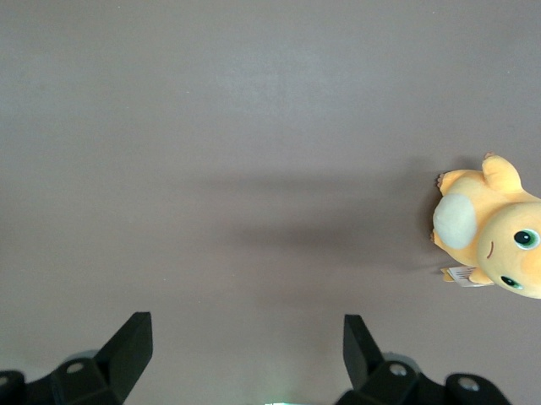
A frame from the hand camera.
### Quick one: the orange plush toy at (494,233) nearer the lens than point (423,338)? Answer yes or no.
Yes.

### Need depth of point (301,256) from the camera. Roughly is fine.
Somewhere near 62 cm.

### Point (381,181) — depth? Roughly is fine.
Roughly 57 cm.

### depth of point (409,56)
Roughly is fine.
About 52 cm from the camera.

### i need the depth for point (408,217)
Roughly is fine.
59 cm from the camera.

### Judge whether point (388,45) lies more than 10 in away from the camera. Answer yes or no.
Yes.

